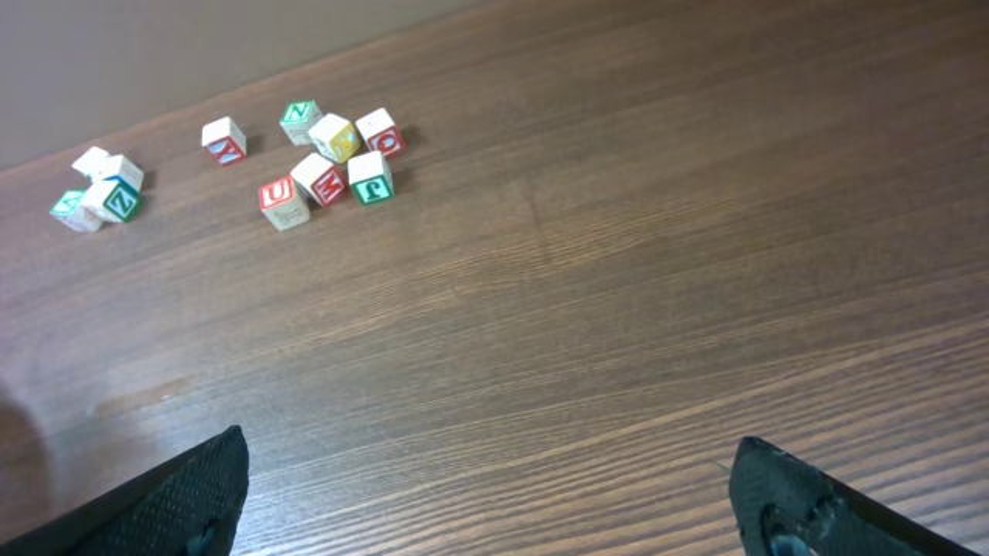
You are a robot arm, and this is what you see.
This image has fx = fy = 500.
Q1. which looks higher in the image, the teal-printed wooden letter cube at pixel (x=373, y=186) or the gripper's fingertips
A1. The teal-printed wooden letter cube at pixel (x=373, y=186)

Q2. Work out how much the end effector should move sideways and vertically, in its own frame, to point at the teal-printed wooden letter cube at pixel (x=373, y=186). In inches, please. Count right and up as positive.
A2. (-4.0, -1.4)

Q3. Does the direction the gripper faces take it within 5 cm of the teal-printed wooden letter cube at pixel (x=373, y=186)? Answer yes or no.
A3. No

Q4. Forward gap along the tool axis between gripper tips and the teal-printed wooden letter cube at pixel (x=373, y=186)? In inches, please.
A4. 13.8

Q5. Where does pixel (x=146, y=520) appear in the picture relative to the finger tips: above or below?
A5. Below

